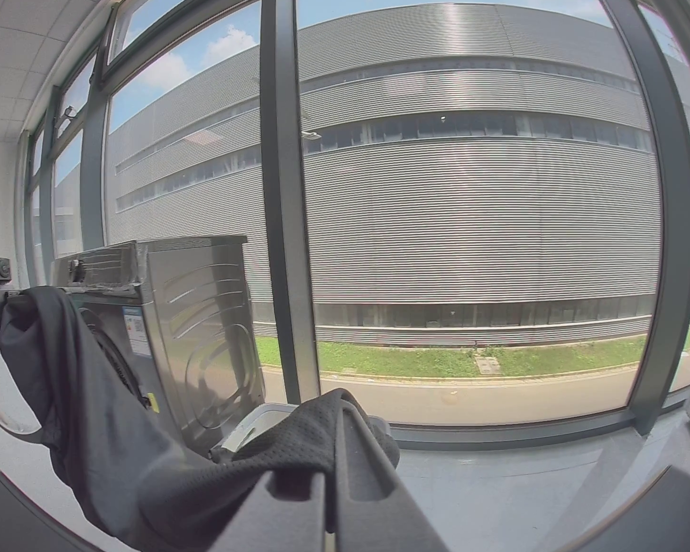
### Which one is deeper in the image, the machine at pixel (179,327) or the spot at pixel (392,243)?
The spot at pixel (392,243).

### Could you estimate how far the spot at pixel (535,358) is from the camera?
Looks like 60.0 cm.

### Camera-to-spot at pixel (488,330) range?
About 64.5 cm.

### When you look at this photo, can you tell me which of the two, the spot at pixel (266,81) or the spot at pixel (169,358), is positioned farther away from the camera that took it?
The spot at pixel (266,81) is the farther one.

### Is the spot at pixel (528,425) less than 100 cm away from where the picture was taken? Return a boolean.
True

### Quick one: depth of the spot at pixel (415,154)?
63.4 cm or so.

